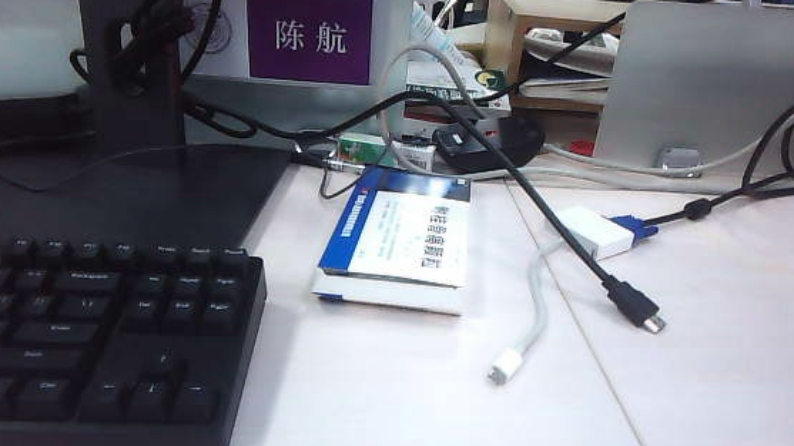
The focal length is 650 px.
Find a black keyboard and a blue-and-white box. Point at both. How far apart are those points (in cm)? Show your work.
Black keyboard: pixel (80, 342), depth ≈ 29.9 cm
Blue-and-white box: pixel (399, 240), depth ≈ 45.9 cm
Gap across the image ≈ 15.8 cm
Depth gap = 45.9 - 29.9 = 16.0 cm
Distance = sqrt(gap across the image^2 + depth gap^2) = sqrt(15.8^2 + 16.0^2) = 22.5 cm
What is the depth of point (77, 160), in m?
0.529
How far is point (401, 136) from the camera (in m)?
0.621
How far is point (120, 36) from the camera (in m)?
0.490
